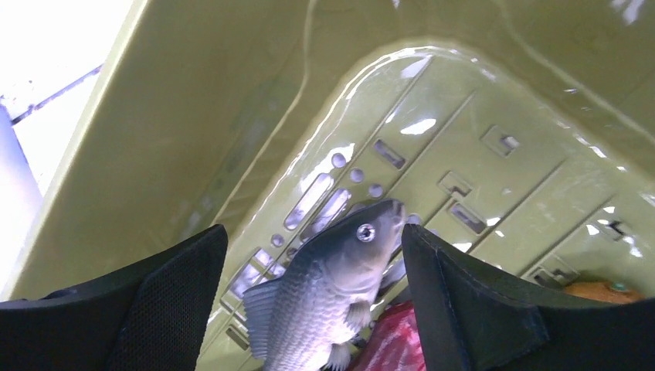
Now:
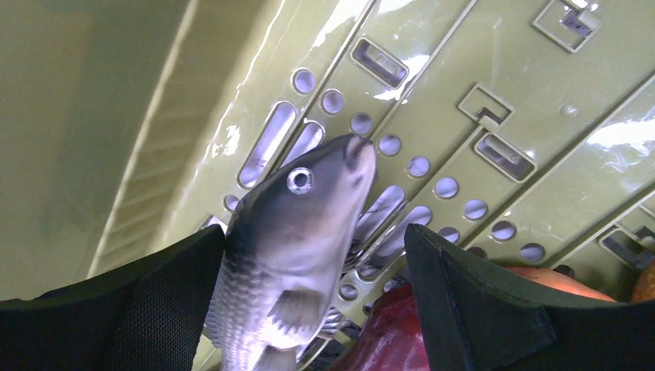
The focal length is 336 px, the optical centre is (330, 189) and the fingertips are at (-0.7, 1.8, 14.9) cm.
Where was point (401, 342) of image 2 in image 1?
[397, 343]
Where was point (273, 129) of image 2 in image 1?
[314, 190]
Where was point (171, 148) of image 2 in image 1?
[244, 198]
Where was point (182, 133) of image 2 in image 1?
[253, 189]
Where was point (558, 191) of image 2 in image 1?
[502, 242]
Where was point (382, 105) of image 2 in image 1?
[390, 180]
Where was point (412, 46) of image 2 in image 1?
[410, 146]
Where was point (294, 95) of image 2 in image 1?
[331, 169]
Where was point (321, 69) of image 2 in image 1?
[351, 154]
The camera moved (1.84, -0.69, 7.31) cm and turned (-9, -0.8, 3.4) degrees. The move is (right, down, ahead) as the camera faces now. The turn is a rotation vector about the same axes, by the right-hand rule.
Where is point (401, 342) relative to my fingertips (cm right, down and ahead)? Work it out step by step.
Same point in image 1: (397, 343)
Lens distortion: small
Corrected for the turn = (397, 343) rotated by (9, 0.8, -3.4) degrees = (405, 279)
Shift in y = 279 - 342 = -63 px
Pixels from centre = 279 - 189 = 90 px
Depth = (focal length * move down - pixels from centre * move ahead) / shift = (336 * (-0.69) - 90 * 7.31) / (-63) = (-231.84 - 657.9) / (-63) = -889.74 / (-63) = 14.1 cm
Right of the camera = (x - centre x) * depth / focal length = (401 - 330) * 14.1 / 336 = 3.0 cm
Down from the camera = (y - centre y) * depth / focal length = (342 - 189) * 14.1 / 336 = 6.4 cm
Offset = (right, down, depth) - fingertips = (3.0, 6.4, 14.1) - (-0.7, 1.8, 14.9) = (3.7, 4.6, -0.8) cm
Between the fingers? no
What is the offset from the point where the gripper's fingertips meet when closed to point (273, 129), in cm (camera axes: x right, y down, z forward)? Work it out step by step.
Same point in image 1: (314, 190)
Lens distortion: small
Corrected for the turn = (314, 190) rotated by (9, 0.8, -3.4) degrees = (317, 138)
Shift in x = 317 - 273 = 44 px
Pixels from centre = 317 - 330 = -13 px
Depth = (focal length * move right - pixels from centre * move ahead) / shift = (336 * 1.84 - (-13) * 7.31) / 44 = (618.24 - (-95.03)) / 44 = 713.27 / 44 = 16.2 cm
Right of the camera = (x - centre x) * depth / focal length = (273 - 330) * 16.2 / 336 = -2.7 cm
Down from the camera = (y - centre y) * depth / focal length = (129 - 189) * 16.2 / 336 = -2.9 cm
Offset = (right, down, depth) - fingertips = (-2.7, -2.9, 16.2) - (-0.7, 1.8, 14.9) = (-2.0, -4.7, 1.3) cm
Between the fingers? no
